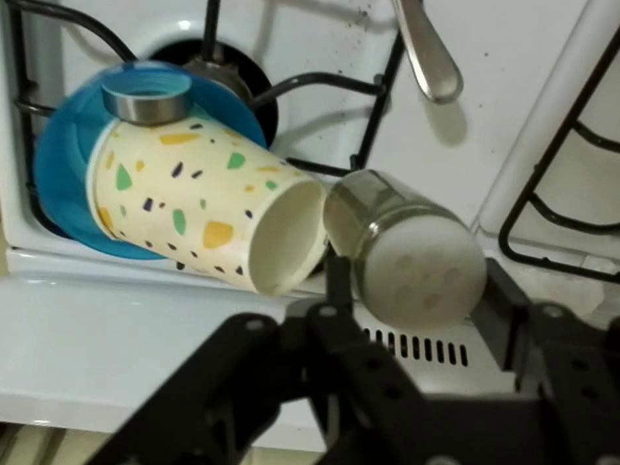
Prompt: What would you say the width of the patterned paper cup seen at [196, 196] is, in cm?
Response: I'd say 7.1cm.

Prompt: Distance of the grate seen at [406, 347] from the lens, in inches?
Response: I'd estimate 16.7in.

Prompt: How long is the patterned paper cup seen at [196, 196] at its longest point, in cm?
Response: Around 13.0cm long.

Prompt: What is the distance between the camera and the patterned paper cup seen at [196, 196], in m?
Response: Looks like 0.218m.

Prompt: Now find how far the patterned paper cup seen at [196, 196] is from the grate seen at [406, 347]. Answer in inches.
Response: Roughly 10.6in.

